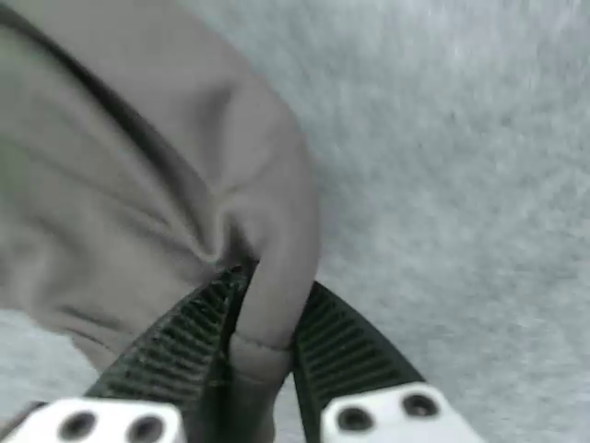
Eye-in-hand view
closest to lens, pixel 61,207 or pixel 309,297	Pixel 309,297
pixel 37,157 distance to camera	172 millimetres
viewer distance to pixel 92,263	188 millimetres
